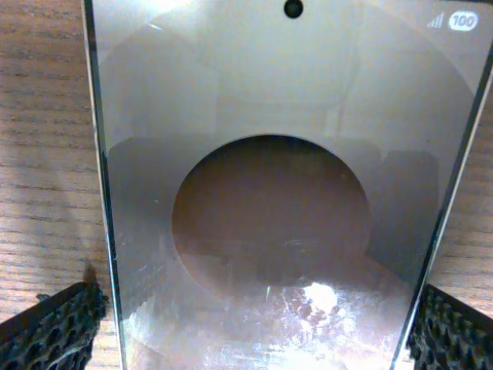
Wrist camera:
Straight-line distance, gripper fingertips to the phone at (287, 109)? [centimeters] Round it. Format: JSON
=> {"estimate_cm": 6}
